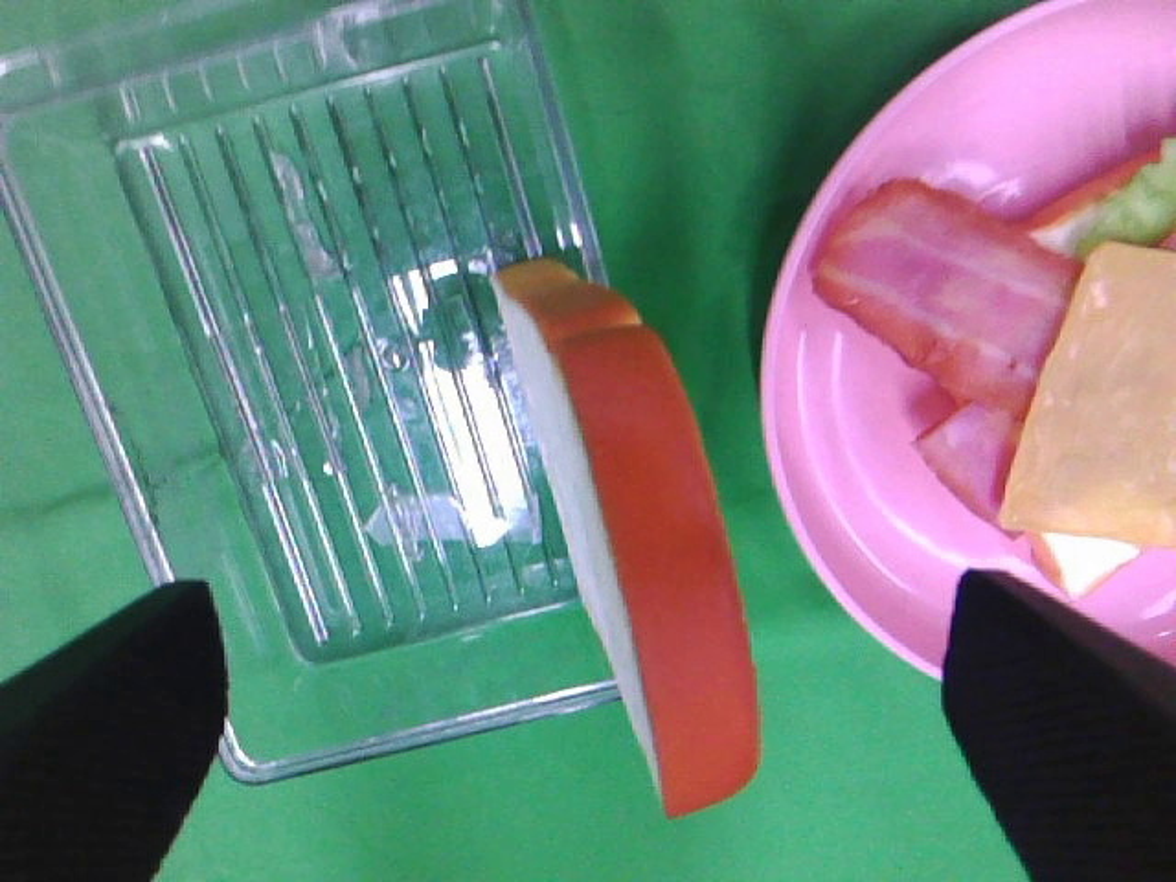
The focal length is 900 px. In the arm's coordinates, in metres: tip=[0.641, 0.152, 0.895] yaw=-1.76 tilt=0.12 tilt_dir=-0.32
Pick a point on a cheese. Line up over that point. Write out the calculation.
Cheese: at (1092, 473)
Going straight down, the gripper lands at: (576, 530)
Error right in the image ≈ 0.145 m
Error up in the image ≈ -0.016 m (measured parallel to the ground, though from here the point appears above the landing spot)
Image right, in the arm's axes = (cos(yaw), sin(yaw)) = (cos(-1.76), sin(-1.76)) = (-0.188, -0.982)
Image up, in the arm's axes = (-sin(yaw), cos(yaw)) = (0.982, -0.188)
Move = error right × image right + error up × image up = 0.145 × (-0.188, -0.982) + (-0.016) × (0.982, -0.188) = (-0.043, -0.139) m
New position = tip + move = (0.641, 0.152) + (-0.043, -0.139) = (0.598, 0.013) m
Distance to move = √((-0.043)² + (-0.139)²) = 0.145 m
Lined up before moving (within 0.02 m)? 0.145 ≥ 0.02, so no
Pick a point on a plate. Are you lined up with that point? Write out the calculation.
Plate: at (1055, 92)
Going straight down, the gripper lands at: (576, 530)
Error right in the image ≈ 0.133 m
Error up in the image ≈ 0.086 m
Image right, in the arm's axes = (cos(yaw), sin(yaw)) = (cos(-1.76), sin(-1.76)) = (-0.188, -0.982)
Image up, in the arm's axes = (-sin(yaw), cos(yaw)) = (0.982, -0.188)
Move = error right × image right + error up × image up = 0.133 × (-0.188, -0.982) + 0.086 × (0.982, -0.188) = (0.059, -0.147) m
New position = tip + move = (0.641, 0.152) + (0.059, -0.147) = (0.700, 0.005) m
Distance to move = √(0.059² + (-0.147)²) = 0.158 m
Lined up (within 0.02 m)? 0.158 ≥ 0.02, so no
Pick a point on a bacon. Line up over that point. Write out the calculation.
Bacon: at (932, 274)
Going straight down, the gripper lands at: (576, 530)
Error right in the image ≈ 0.098 m
Error up in the image ≈ 0.036 m
Image right, in the arm's axes = (cos(yaw), sin(yaw)) = (cos(-1.76), sin(-1.76)) = (-0.188, -0.982)
Image up, in the arm's axes = (-sin(yaw), cos(yaw)) = (0.982, -0.188)
Move = error right × image right + error up × image up = 0.098 × (-0.188, -0.982) + 0.036 × (0.982, -0.188) = (0.017, -0.103) m
New position = tip + move = (0.641, 0.152) + (0.017, -0.103) = (0.658, 0.049) m
Distance to move = √(0.017² + (-0.103)²) = 0.104 m
Lined up before moving (within 0.02 m)? 0.104 ≥ 0.02, so no
